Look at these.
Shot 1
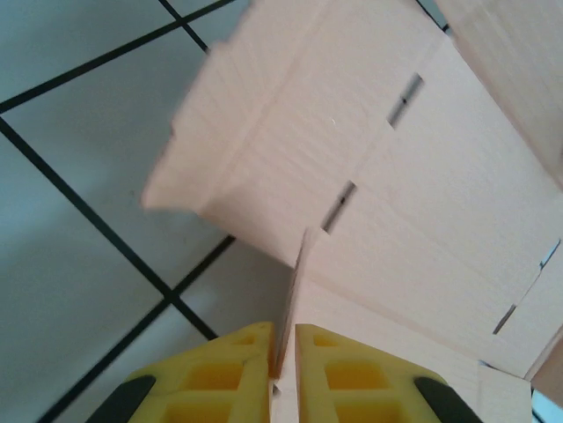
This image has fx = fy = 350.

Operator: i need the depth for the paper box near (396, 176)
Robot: Looks like 5.3 in.
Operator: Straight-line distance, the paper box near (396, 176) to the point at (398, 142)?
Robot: I get 0.5 in.
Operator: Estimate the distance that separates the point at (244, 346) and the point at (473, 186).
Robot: approx 5.1 in
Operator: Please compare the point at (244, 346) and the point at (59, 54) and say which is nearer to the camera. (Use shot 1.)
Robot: The closer one is the point at (244, 346).
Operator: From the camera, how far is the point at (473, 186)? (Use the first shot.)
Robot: Maybe 6.1 in.
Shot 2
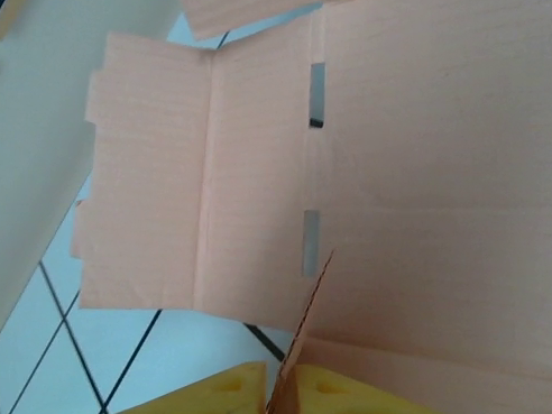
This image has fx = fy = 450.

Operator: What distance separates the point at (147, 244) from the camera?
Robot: Estimated at 6.0 in.
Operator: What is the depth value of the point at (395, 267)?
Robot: The point at (395, 267) sits about 4.8 in away.
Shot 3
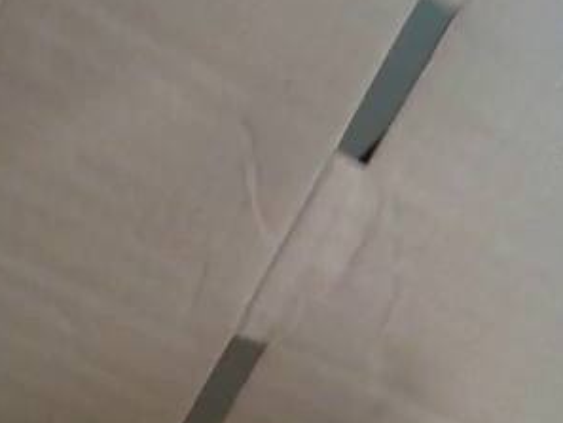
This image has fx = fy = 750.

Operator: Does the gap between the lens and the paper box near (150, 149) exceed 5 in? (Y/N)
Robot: N
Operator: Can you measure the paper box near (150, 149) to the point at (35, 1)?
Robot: Somewhere around 0.8 in.
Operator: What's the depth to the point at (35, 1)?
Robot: 3.3 in from the camera.
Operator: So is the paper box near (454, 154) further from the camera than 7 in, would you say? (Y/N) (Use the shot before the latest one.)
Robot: N
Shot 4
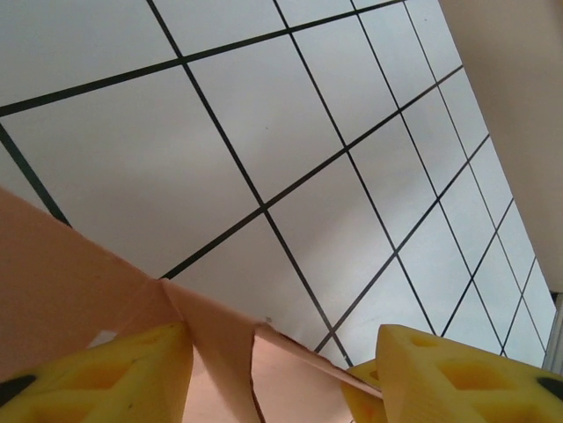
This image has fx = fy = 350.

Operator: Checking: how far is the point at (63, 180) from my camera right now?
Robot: 6.2 in.
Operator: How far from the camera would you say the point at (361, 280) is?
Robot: Estimated at 10.7 in.
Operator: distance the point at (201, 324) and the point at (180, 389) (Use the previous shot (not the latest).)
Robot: The distance is about 0.4 in.
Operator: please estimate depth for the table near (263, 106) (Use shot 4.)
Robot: 9.3 in from the camera.
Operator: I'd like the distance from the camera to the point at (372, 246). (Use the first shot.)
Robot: I'd estimate 5.5 in.
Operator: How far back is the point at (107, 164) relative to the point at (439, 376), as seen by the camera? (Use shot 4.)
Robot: Approximately 4.1 in.
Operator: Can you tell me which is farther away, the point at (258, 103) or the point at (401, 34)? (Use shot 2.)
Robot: It would be the point at (258, 103).
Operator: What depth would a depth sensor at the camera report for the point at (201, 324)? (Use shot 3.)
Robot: That's 3.6 in.
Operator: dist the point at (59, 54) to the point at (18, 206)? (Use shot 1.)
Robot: I'd say 2.8 in.
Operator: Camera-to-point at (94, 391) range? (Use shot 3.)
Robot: Roughly 3.6 in from the viewpoint.
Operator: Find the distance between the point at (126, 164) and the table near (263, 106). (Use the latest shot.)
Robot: The distance is about 4.0 in.
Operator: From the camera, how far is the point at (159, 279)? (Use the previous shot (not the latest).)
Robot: It's about 3.6 in away.
